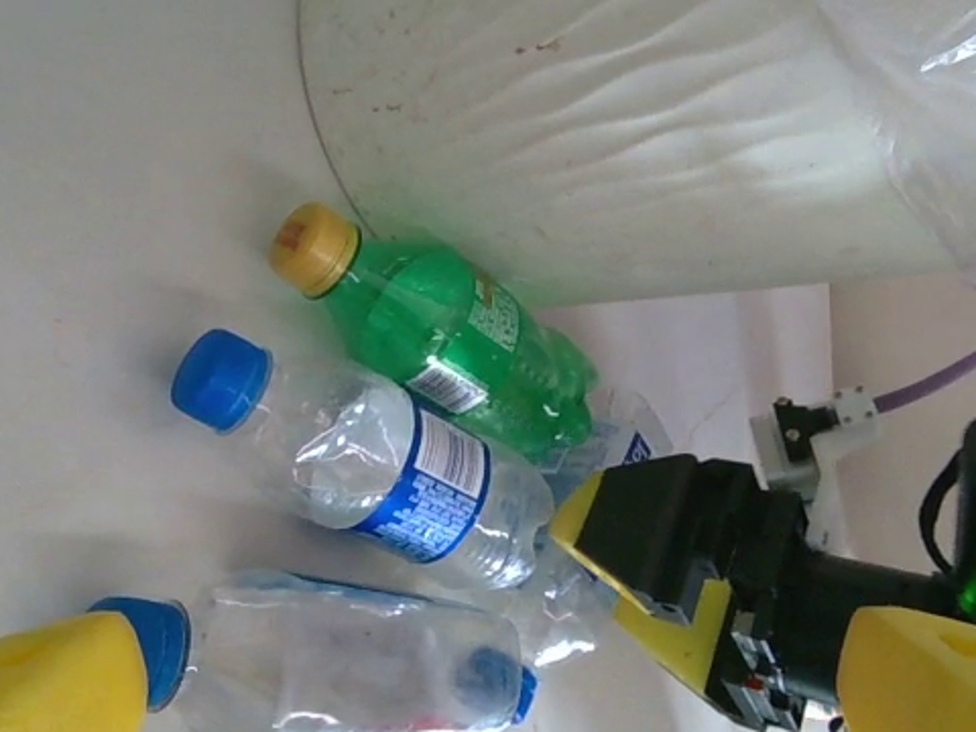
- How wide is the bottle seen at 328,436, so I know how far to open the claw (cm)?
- 5.3 cm
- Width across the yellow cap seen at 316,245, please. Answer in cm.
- 2.8 cm
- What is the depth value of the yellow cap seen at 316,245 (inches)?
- 10.8 in
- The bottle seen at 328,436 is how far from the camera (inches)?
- 10.4 in
